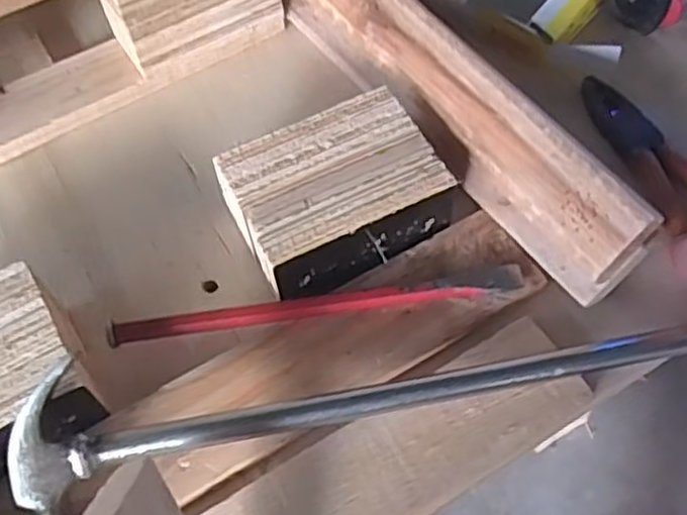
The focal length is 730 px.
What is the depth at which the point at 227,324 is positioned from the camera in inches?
16.81

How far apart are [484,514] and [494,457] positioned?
671 millimetres

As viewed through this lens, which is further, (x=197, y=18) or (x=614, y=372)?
(x=197, y=18)

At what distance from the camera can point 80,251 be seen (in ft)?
1.591

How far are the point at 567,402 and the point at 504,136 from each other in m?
0.159

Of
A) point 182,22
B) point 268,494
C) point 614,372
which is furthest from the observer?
point 182,22

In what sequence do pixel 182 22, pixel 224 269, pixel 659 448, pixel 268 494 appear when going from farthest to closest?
pixel 659 448
pixel 182 22
pixel 224 269
pixel 268 494

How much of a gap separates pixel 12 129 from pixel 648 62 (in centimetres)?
47.3

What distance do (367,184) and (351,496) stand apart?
0.174m

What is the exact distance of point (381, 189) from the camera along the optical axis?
1.396 feet

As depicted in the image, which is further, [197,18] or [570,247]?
[197,18]

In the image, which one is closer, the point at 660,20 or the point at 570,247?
the point at 570,247

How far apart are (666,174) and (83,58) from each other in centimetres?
43.6

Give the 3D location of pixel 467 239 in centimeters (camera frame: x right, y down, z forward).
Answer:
(7.8, -1.1, 46.0)

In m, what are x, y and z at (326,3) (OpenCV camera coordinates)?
(-0.012, -0.185, 0.533)

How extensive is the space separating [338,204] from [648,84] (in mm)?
273

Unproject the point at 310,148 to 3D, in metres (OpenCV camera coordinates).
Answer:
(-0.020, -0.066, 0.444)

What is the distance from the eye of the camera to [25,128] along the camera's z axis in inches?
20.78

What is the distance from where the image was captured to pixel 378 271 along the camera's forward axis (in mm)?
448

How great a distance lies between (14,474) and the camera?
0.345m

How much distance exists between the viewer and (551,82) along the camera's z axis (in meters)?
0.552

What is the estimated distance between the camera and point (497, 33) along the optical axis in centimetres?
54.4

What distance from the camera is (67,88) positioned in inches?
21.49
